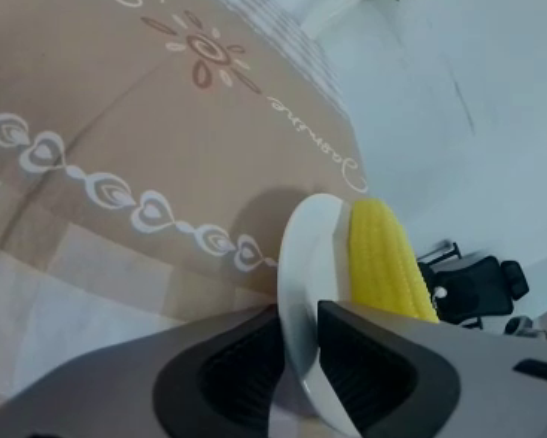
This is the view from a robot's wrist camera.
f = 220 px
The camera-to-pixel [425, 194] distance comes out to 104.8 centimetres.
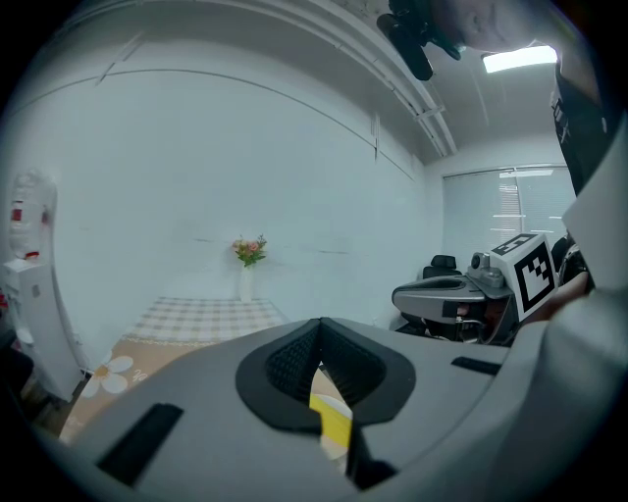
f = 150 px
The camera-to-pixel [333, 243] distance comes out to 105.8 centimetres.
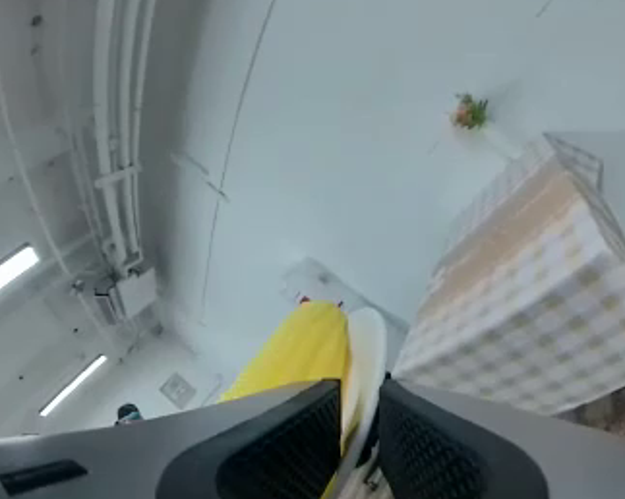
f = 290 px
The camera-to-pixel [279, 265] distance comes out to 243.4 centimetres.
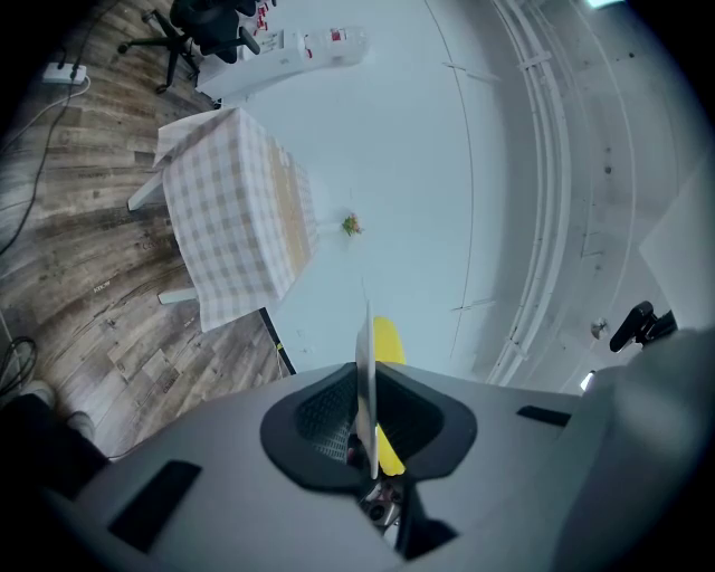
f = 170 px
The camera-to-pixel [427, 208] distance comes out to 131.0 centimetres.
